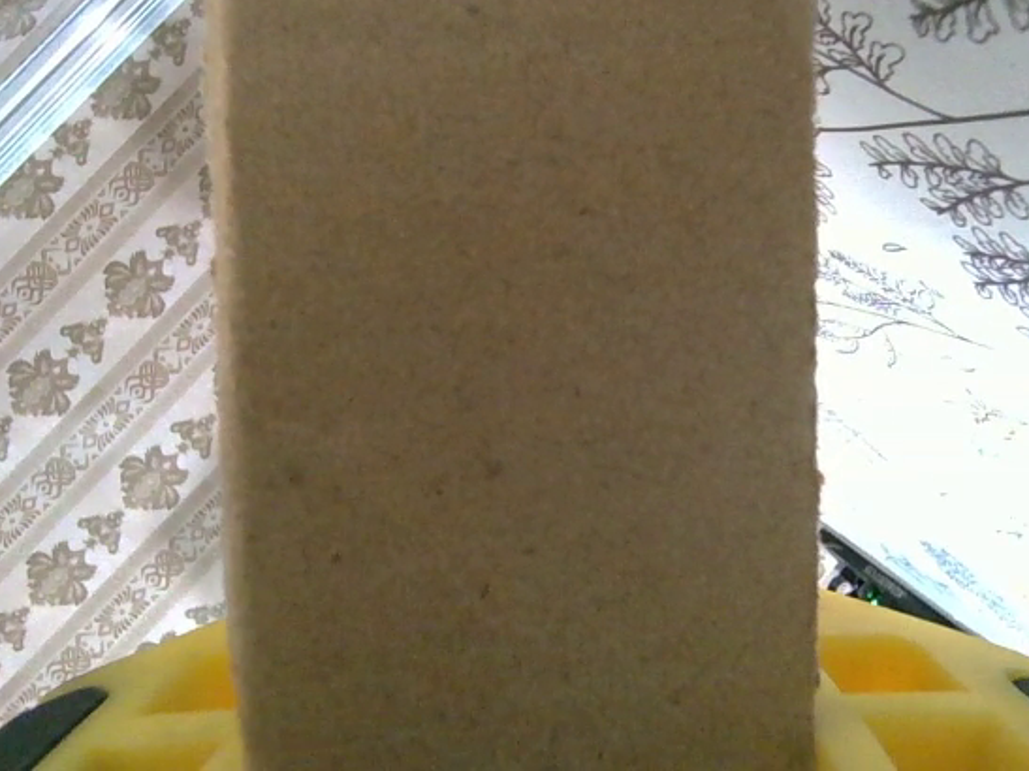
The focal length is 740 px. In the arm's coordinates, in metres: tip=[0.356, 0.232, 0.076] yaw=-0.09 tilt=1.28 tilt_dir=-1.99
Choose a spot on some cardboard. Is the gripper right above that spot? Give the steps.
Cardboard: at (510, 94)
Where the gripper would land: (915, 251)
Gap right in the image ~ -0.040 m
Gap up in the image ~ 0.043 m
Image right, in the arm's axes = (cos(yaw), sin(yaw)) = (cos(-0.09), sin(-0.09)) = (0.996, -0.090)
Image up, in the arm's axes = (-sin(yaw), cos(yaw)) = (0.090, 0.996)
Move = gap right * image right + gap up * image up = -0.040 * (0.996, -0.090) + 0.043 * (0.090, 0.996) = (-0.036, 0.046) m
New position = tip + move = (0.356, 0.232) + (-0.036, 0.046) = (0.320, 0.278) m
Length of the move = sqrt((-0.036)**2 + 0.046**2) = 0.058 m
Lined up (within 0.02 m)? 0.058 >= 0.02, so no
